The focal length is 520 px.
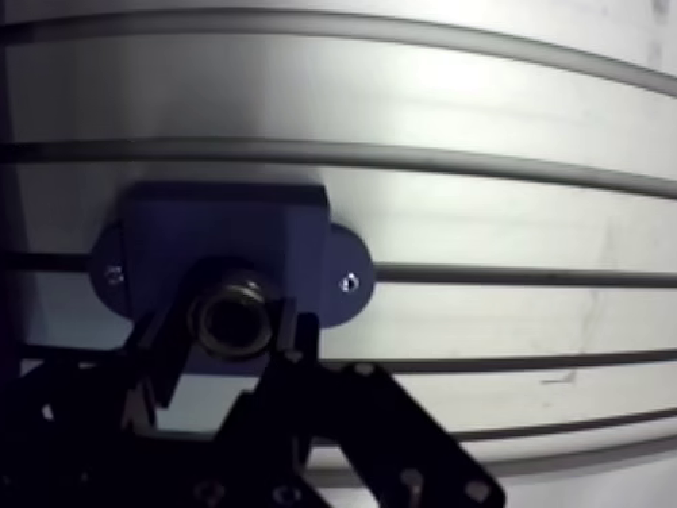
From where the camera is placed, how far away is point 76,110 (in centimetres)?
17.7

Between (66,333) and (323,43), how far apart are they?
17.2cm

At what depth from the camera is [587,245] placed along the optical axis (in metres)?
0.224

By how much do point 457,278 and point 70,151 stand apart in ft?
0.575

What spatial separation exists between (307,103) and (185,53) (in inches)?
1.94

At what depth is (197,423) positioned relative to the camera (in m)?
0.245

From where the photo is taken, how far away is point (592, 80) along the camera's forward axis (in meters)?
0.191

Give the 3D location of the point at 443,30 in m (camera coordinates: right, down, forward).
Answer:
(0.041, -0.086, 0.184)

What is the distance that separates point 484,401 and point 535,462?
0.072m

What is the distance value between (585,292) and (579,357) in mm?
43

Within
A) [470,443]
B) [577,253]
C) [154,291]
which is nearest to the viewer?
[154,291]

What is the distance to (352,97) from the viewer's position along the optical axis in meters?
0.187

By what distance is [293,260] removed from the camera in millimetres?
186

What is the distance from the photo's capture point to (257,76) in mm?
181

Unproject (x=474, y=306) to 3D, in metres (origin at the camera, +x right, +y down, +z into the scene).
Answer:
(0.063, 0.024, 0.232)

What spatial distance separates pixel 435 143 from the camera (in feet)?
0.647

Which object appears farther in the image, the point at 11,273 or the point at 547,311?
the point at 547,311

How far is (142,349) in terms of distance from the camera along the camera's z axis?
135 millimetres

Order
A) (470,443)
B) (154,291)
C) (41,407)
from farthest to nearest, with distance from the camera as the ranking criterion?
1. (470,443)
2. (154,291)
3. (41,407)

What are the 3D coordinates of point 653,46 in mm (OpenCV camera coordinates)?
(140, -93, 185)

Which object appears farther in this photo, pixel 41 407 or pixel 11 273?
pixel 11 273

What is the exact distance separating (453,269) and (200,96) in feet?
0.427

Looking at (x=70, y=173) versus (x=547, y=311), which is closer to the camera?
(x=70, y=173)
